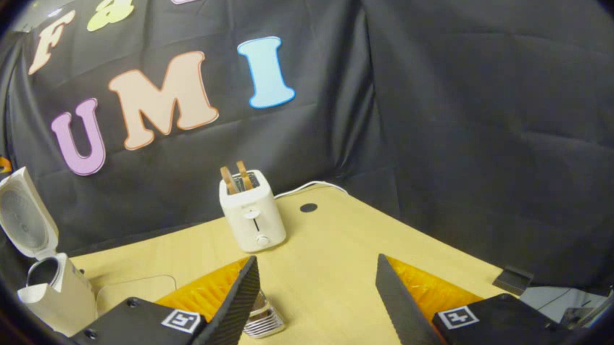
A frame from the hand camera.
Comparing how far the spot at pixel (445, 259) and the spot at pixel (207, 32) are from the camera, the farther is the spot at pixel (207, 32).
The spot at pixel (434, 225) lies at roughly 0.883 metres from the camera.
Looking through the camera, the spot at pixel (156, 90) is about 0.643 metres away.
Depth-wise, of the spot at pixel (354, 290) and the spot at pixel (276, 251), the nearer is the spot at pixel (354, 290).
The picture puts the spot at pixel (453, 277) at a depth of 0.351 metres.
